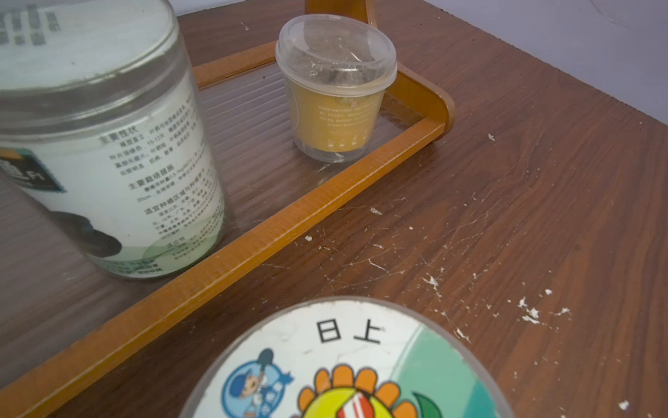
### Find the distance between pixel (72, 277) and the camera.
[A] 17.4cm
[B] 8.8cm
[A] 17.4cm

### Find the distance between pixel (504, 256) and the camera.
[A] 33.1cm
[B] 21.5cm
[B] 21.5cm

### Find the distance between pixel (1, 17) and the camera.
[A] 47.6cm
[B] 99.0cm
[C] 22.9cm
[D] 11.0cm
[D] 11.0cm

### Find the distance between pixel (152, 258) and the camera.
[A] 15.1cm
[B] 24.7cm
[A] 15.1cm

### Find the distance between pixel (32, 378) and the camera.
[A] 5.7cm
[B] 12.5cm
[B] 12.5cm

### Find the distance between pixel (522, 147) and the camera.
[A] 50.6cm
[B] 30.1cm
[B] 30.1cm

